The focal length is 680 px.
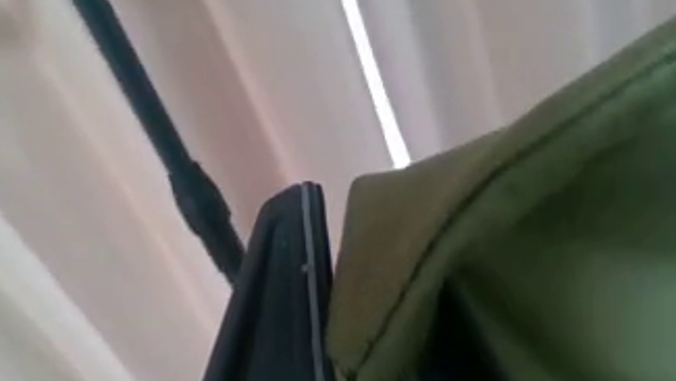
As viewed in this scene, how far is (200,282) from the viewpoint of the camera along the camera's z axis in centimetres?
81.2

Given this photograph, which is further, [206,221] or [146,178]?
[146,178]

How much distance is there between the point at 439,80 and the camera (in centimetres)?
61.5

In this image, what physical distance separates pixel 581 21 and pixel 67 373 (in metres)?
0.696

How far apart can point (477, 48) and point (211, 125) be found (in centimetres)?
25.8

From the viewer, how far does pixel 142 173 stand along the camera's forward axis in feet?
2.321

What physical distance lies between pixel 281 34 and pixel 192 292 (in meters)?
0.351

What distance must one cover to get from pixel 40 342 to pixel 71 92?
1.083 feet

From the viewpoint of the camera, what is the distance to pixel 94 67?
25.08 inches

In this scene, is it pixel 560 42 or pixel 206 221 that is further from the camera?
pixel 560 42

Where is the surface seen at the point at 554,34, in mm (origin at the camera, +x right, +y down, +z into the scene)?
(192, -140, 644)

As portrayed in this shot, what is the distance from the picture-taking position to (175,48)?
24.25 inches

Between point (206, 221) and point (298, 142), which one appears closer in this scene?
point (206, 221)

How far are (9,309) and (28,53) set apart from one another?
310 millimetres

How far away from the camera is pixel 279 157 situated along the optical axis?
2.363 feet

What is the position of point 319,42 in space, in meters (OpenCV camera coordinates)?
(-0.018, -0.127, 0.601)

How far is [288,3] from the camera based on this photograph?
1.920ft

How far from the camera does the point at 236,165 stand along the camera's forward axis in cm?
70.0

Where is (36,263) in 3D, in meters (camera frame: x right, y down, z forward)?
(-0.309, 0.074, 0.674)

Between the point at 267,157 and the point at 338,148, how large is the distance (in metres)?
0.083

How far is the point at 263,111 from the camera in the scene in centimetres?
68.4
